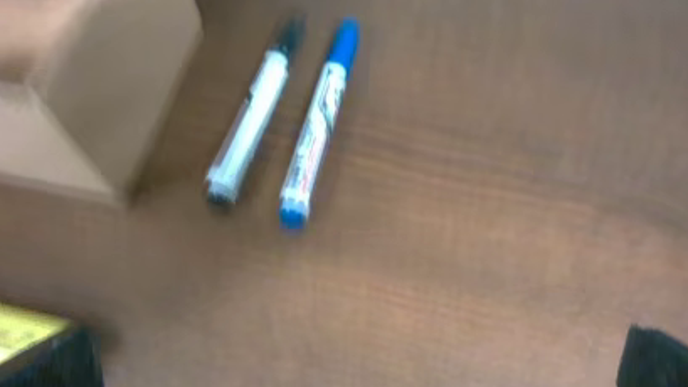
1. What depth would a depth sensor at the camera report for pixel 357,140? In cm, please.
32.4 cm.
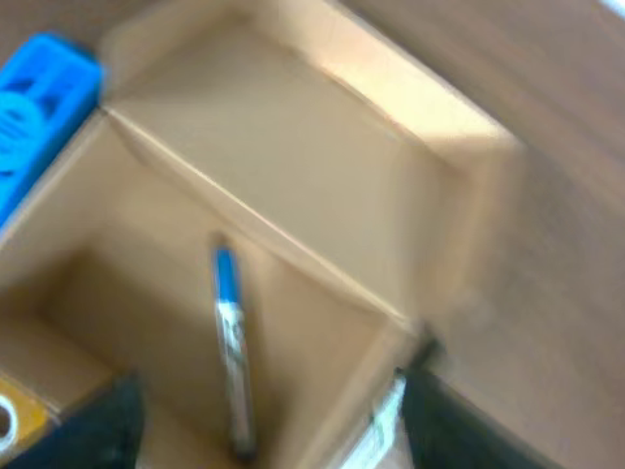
2. What depth would a depth sensor at the camera report for pixel 557,112? In cm, please.
36.3 cm.
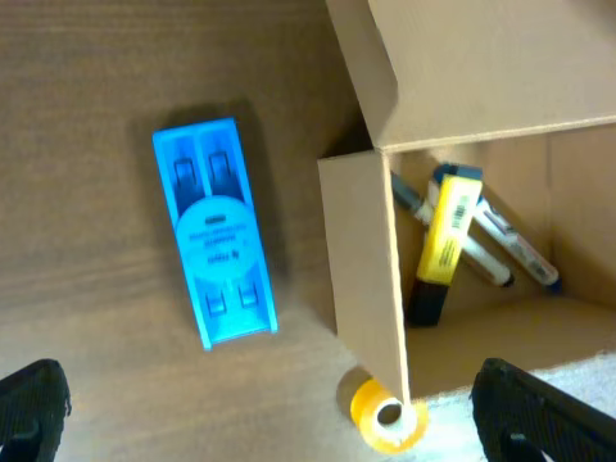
3. What depth would a depth sensor at the camera report for pixel 229,128? In cm, please.
25.9 cm.
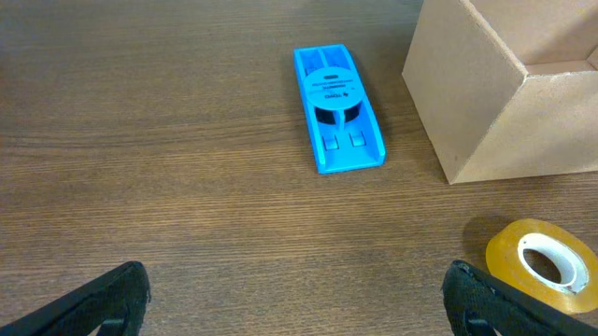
4. What depth would a depth sensor at the camera report for pixel 165,133? In cm, please.
27.4 cm.
